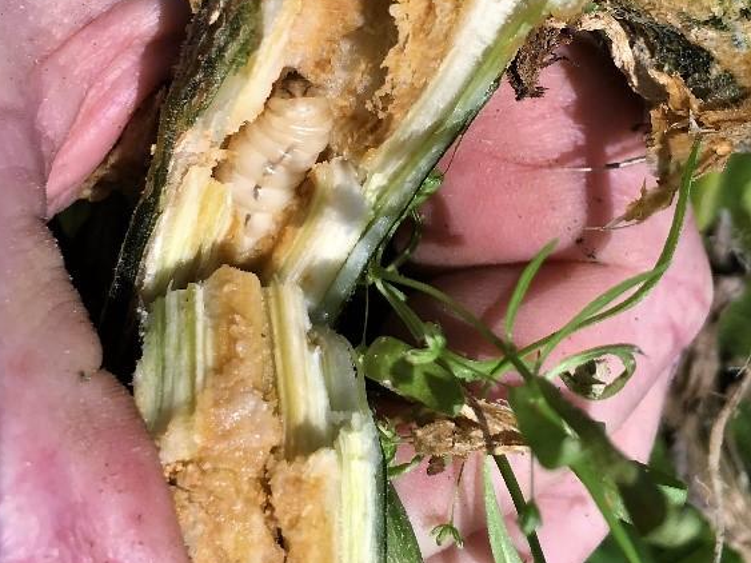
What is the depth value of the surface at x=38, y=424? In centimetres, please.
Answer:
Around 13.8 centimetres.
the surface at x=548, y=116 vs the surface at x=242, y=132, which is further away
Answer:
The surface at x=548, y=116 is further.
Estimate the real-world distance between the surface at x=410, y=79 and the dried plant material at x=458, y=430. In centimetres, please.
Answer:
3.9 centimetres or so.
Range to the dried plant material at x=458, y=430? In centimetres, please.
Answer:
Approximately 16.3 centimetres.
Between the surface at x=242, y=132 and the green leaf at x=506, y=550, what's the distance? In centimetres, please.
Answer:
Around 5.0 centimetres.
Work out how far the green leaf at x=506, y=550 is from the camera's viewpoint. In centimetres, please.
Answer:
Its depth is about 15.8 centimetres.
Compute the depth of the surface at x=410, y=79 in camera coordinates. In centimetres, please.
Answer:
The surface at x=410, y=79 sits about 14.6 centimetres away.
